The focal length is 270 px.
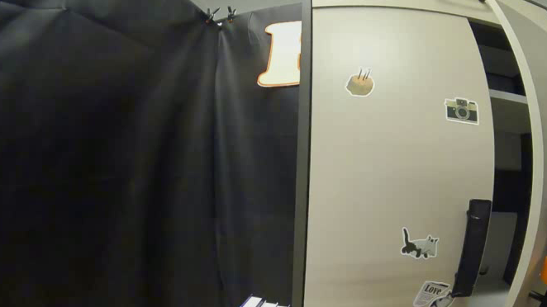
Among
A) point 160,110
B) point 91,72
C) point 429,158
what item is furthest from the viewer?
point 160,110

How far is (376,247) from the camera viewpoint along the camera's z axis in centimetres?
30.7

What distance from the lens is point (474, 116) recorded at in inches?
11.18

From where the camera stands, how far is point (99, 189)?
477mm

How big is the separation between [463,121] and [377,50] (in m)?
0.17

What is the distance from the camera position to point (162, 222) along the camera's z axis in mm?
662

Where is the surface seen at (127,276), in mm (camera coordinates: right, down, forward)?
(-364, 314, 502)

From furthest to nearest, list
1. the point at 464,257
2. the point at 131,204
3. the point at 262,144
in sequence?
the point at 262,144, the point at 131,204, the point at 464,257

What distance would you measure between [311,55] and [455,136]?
0.785 ft

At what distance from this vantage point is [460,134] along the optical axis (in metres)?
0.29

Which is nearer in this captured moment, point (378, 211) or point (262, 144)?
point (378, 211)

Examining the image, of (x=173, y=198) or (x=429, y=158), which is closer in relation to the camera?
(x=429, y=158)

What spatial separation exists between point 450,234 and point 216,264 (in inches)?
32.49

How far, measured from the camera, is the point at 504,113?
1.054 feet

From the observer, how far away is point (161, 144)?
686mm

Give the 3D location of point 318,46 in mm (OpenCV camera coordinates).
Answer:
(63, -186, 366)

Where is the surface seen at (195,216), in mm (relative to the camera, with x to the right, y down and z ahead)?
(-257, 224, 807)

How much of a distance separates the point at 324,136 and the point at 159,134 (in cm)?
50.5

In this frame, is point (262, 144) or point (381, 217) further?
point (262, 144)

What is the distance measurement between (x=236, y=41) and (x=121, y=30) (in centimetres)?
54.2

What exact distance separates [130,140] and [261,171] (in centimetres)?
44.2

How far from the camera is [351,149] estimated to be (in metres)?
0.33

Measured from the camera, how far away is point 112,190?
1.677 feet
